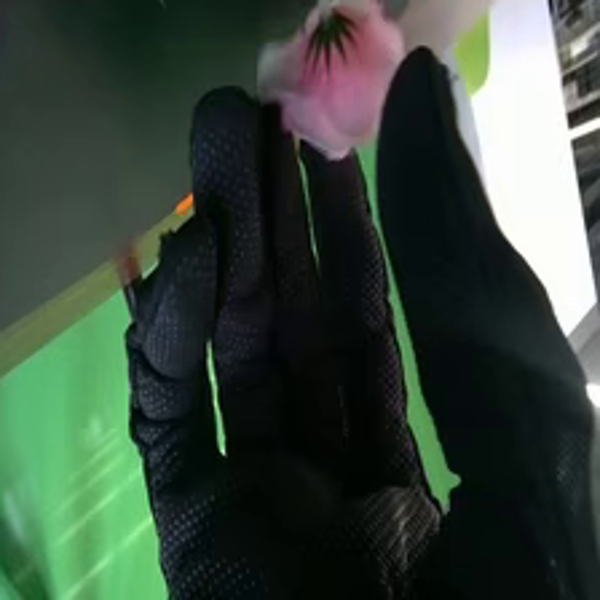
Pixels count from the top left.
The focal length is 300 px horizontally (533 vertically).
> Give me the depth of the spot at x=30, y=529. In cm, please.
about 101.4 cm
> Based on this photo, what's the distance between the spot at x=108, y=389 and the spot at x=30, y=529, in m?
about 0.335 m
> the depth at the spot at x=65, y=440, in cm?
about 105.0 cm
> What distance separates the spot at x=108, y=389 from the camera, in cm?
about 109.6 cm
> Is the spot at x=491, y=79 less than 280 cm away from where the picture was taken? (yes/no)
yes
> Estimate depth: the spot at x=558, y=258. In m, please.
about 2.320 m
